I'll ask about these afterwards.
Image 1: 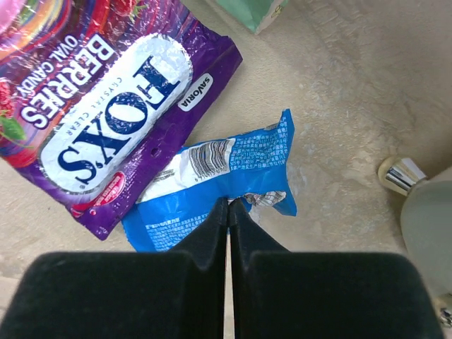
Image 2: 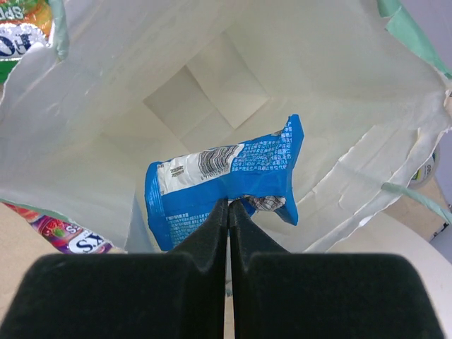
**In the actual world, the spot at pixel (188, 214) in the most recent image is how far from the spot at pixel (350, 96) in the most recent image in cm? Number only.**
17.0

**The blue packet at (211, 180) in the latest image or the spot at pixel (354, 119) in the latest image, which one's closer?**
blue packet at (211, 180) in the latest image

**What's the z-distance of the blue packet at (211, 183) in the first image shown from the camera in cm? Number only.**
15.0

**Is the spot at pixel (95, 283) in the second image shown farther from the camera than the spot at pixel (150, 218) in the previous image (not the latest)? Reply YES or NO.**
NO.

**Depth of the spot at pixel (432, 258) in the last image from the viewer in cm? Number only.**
24.8

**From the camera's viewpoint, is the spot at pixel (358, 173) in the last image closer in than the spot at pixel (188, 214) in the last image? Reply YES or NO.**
NO.

